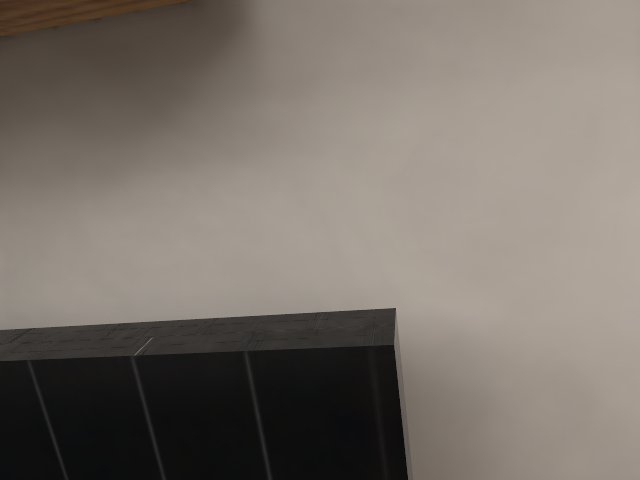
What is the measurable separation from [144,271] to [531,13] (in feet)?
2.265

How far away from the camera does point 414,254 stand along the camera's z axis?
0.759 m

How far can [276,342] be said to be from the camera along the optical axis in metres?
0.610

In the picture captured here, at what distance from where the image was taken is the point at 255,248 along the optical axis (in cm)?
79.9

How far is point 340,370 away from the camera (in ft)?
1.923

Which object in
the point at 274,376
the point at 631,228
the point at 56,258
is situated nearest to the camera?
the point at 274,376

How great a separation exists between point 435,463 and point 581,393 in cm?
26.5

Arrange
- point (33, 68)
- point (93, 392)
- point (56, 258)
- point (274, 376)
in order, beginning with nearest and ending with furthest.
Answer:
point (274, 376) → point (93, 392) → point (33, 68) → point (56, 258)

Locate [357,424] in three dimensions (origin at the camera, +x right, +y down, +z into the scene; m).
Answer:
(0.045, 0.221, 0.604)

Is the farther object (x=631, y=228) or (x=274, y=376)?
(x=631, y=228)

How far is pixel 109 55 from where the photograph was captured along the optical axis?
748 millimetres

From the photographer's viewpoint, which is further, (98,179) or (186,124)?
(98,179)

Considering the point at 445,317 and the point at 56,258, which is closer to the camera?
the point at 445,317

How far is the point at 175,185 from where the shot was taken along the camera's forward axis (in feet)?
2.593

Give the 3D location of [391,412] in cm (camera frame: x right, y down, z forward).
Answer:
(8.4, 20.3, 59.1)

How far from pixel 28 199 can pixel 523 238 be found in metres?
0.792

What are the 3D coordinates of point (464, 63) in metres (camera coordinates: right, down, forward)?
(0.193, -0.236, 0.672)

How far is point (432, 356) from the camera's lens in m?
0.803

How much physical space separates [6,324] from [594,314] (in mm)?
998

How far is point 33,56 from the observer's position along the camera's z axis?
2.519ft

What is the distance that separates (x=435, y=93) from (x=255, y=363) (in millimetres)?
430

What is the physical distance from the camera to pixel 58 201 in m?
0.833

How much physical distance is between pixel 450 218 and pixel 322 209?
0.189 meters
